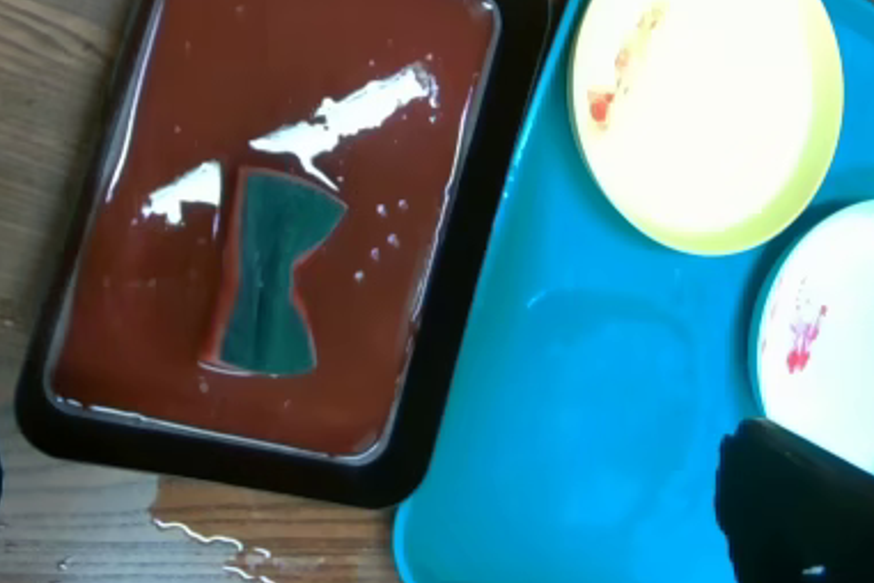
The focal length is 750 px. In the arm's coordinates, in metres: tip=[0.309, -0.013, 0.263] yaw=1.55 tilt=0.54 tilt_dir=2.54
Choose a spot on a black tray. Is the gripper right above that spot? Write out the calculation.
Black tray: at (118, 210)
Where the gripper would land: (179, 253)
Offset right in the picture ≈ -0.027 m
Offset up in the picture ≈ 0.020 m
Picture right, in the arm's axes = (cos(yaw), sin(yaw)) = (cos(1.55), sin(1.55)) = (0.021, 1.000)
Picture up, in the arm's axes = (-sin(yaw), cos(yaw)) = (-1.000, 0.021)
Move = offset right × picture right + offset up × picture up = -0.027 × (0.021, 1.000) + 0.020 × (-1.000, 0.021) = (-0.021, -0.027) m
Target = tip + move = (0.309, -0.013) + (-0.021, -0.027) = (0.288, -0.040) m
Distance to move = √((-0.021)² + (-0.027)²) = 0.034 m
Lined up (within 0.02 m)? 0.034 ≥ 0.02, so no
